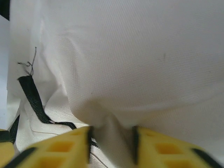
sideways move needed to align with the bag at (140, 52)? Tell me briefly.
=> For the bag at (140, 52): 2 centimeters to the right.
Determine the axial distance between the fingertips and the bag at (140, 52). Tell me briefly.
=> Around 3 centimeters forward.
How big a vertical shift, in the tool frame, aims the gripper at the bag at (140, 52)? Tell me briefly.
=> Target offset 5 centimeters up.
